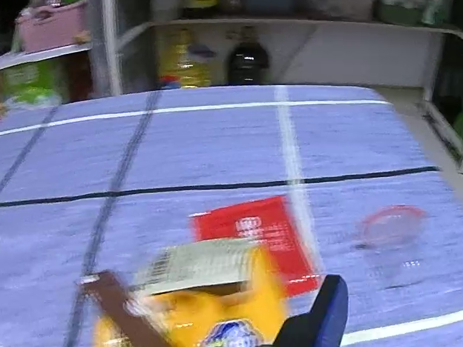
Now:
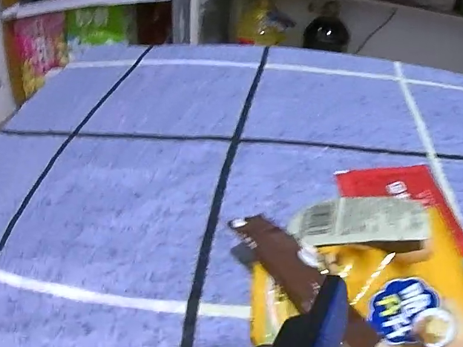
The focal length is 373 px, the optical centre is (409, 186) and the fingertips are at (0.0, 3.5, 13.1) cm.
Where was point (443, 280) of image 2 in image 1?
[266, 320]
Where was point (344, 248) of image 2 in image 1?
[176, 295]
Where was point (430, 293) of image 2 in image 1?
[250, 335]
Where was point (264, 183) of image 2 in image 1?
[130, 234]
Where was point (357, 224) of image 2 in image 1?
[187, 270]
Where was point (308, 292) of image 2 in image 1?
[141, 340]
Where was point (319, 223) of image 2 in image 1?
[159, 271]
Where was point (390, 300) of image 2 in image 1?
[215, 344]
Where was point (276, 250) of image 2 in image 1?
[114, 303]
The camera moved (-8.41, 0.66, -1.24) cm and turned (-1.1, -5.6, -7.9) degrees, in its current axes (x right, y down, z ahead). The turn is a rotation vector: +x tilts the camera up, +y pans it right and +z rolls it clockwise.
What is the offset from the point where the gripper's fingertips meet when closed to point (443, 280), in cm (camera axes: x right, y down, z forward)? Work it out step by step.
Match in image 1: (266, 320)
Lens distortion: too large to triangulate
Estimated depth ~ 18.9 cm
Right of the camera ~ 1.8 cm
Down from the camera ~ 4.9 cm
Offset = (right, down, depth) - fingertips = (1.8, 4.9, 18.9) - (0.0, 3.5, 13.1) = (1.8, 1.4, 5.8) cm
Between the fingers? no
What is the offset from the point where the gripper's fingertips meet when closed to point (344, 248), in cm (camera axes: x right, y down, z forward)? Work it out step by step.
Match in image 1: (176, 295)
Lens distortion: too large to triangulate
Estimated depth ~ 19.0 cm
Right of the camera = (x - centre x) * depth / focal length = (344 - 409) * 19.0 / 373 = -3.3 cm
Down from the camera = (y - centre y) * depth / focal length = (248 - 186) * 19.0 / 373 = 3.2 cm
Offset = (right, down, depth) - fingertips = (-3.3, 3.2, 19.0) - (0.0, 3.5, 13.1) = (-3.3, -0.3, 5.9) cm
Between the fingers? no
